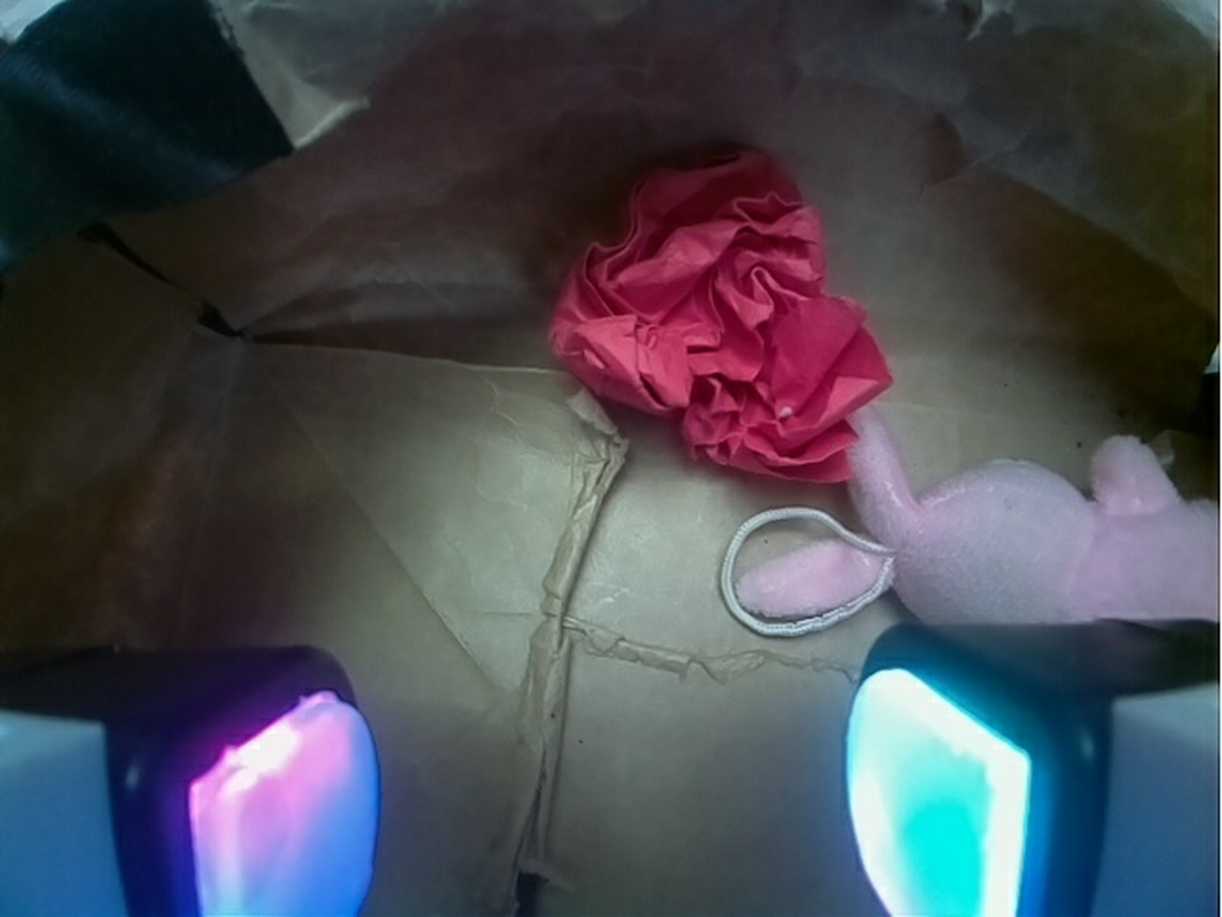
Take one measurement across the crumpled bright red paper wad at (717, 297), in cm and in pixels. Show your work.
Real size ≈ 5.2 cm
Endpoints: (622, 237), (874, 397)
Size in the image = √((874 − 622)² + (397 − 237)²) = 299 px
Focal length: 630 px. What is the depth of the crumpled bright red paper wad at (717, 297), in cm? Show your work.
Depth = focal length × real size / size in the image = 630 × 5.2 / 299 = 11.0 cm
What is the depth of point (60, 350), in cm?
9.7
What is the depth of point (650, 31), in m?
0.100
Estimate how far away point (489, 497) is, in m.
0.140
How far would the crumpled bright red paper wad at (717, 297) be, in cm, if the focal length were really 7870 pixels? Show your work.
Depth = focal length × real size / size in the image = 7870 × 5.2 / 299 = 136.9 cm
